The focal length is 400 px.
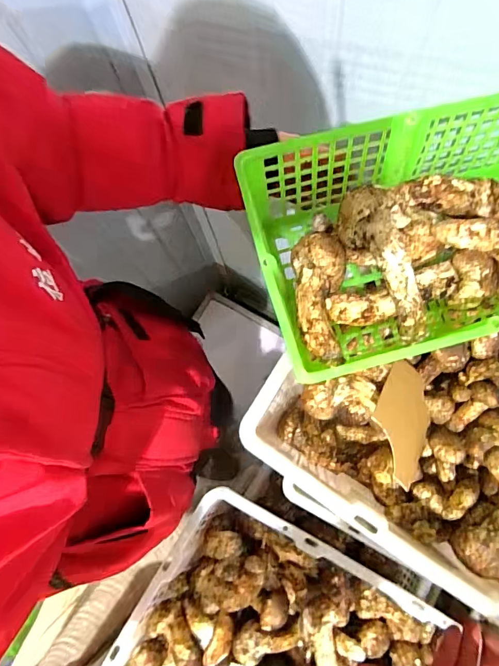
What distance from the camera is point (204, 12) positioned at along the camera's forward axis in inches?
22.70

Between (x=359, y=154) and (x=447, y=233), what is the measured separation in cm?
11.6

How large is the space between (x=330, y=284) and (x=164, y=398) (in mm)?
237

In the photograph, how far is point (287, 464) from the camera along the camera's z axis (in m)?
0.39

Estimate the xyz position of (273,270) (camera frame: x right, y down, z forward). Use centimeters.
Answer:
(2.4, -5.1, 34.1)

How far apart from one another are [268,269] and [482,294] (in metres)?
0.22

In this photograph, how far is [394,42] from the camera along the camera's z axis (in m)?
0.45

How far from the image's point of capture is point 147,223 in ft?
3.62

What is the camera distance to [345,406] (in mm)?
500

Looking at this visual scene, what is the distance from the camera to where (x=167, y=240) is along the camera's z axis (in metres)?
1.24

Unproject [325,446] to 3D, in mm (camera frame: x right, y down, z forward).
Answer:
(95, 137, 464)

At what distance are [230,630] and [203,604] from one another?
51 mm

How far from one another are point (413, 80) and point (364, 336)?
32.4cm

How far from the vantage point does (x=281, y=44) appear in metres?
0.55

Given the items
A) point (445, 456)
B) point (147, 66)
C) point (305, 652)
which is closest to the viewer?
point (445, 456)

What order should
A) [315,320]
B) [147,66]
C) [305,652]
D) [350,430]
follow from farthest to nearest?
1. [147,66]
2. [305,652]
3. [350,430]
4. [315,320]

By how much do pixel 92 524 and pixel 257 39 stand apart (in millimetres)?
617

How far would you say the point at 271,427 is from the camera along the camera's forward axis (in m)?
0.52

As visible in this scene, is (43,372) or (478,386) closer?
(43,372)

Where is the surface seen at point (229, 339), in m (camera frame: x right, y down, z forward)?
(-0.053, 0.031, 1.449)

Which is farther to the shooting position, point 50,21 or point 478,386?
point 50,21

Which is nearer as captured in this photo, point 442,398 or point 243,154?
point 243,154

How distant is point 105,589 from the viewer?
912mm
